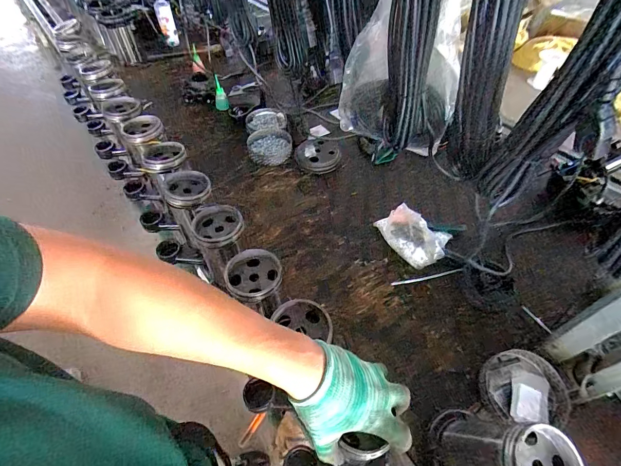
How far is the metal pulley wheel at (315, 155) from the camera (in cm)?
100.2
